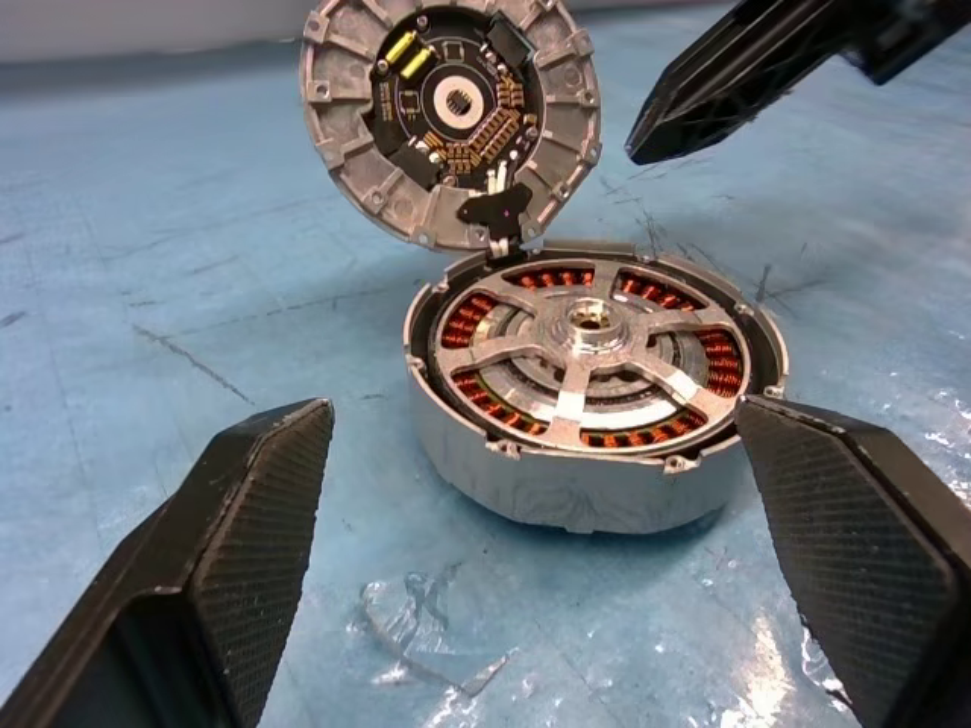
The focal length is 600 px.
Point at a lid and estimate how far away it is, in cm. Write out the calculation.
Pixel: (452, 114)
Opposite edges: (310, 127), (598, 127)
Size in the image = 598 - 310 = 288 px
True size: about 8.7 cm
Distance from the camera = focal length * true size / size in the image = 600 * 8.7 / 288 = 18.1 cm
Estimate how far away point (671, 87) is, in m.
0.20
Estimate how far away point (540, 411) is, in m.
0.14
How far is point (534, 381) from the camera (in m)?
0.15
